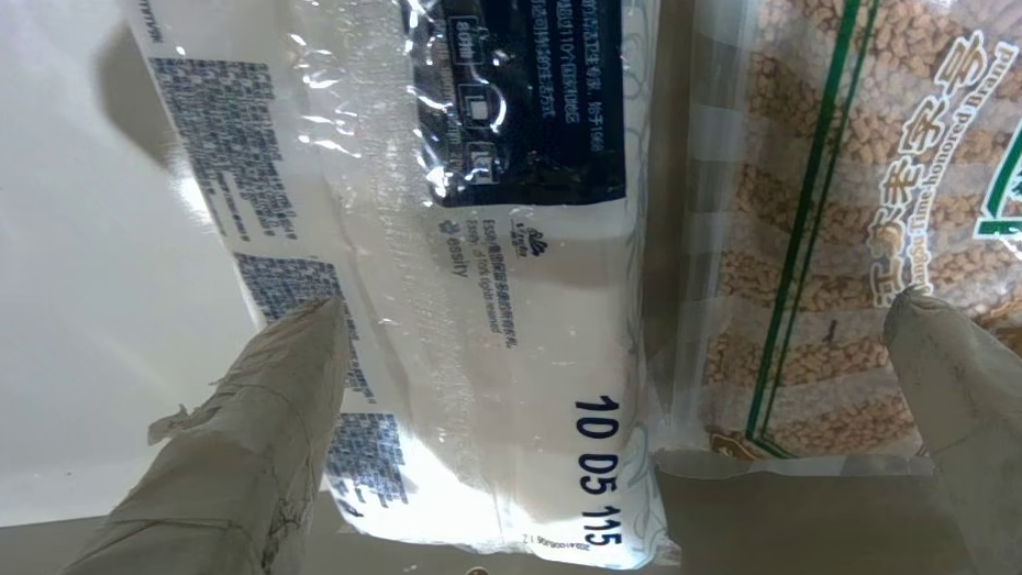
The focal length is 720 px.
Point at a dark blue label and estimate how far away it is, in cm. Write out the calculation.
Position in the image: (509, 25)
Edges: (416, 86), (621, 80)
Apparent size = sqrt((621 - 416)**2 + (86 - 80)**2) = 205 px
Actual size ~ 3.4 cm
Depth = focal length * actual size / apparent size = 720 * 3.4 / 205 = 11.9 cm
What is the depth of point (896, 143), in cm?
13.1
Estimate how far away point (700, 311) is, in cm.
18.4
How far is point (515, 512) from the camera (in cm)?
18.8
